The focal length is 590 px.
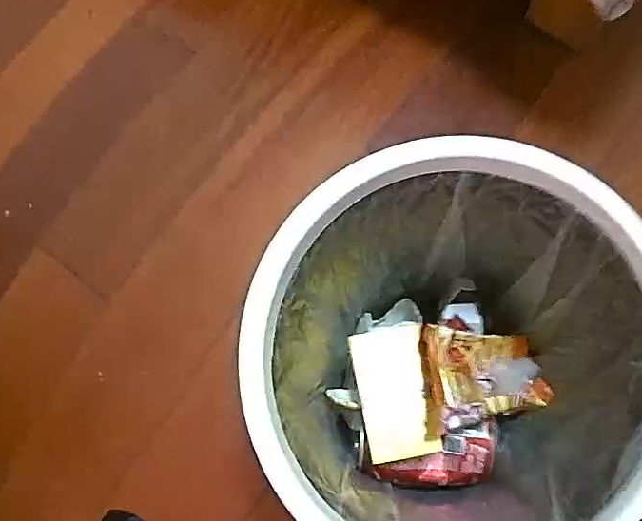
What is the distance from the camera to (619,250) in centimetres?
30.0

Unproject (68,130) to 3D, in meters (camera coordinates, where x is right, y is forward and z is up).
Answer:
(-0.297, 0.630, 0.158)

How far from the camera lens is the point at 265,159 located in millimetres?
603

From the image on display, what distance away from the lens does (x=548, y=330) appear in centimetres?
40.7

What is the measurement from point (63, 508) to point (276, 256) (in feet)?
1.333

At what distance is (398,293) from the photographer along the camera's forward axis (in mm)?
468

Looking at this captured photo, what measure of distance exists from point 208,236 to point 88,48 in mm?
316

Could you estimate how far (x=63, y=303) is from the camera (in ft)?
1.872

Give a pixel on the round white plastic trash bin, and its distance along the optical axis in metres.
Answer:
(470,157), 0.306 metres

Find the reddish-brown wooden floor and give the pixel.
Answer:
[80,157]

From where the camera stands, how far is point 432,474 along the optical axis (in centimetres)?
41.9

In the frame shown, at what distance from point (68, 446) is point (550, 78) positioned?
2.155 feet

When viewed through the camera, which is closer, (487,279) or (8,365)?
(487,279)

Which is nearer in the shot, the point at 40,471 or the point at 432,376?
the point at 432,376

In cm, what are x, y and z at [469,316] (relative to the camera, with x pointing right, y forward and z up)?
(11.4, 43.9, -4.2)

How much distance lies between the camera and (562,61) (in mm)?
627

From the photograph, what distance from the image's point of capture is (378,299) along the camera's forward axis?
1.508 ft

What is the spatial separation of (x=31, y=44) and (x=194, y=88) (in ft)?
0.871

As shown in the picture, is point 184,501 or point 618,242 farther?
point 184,501
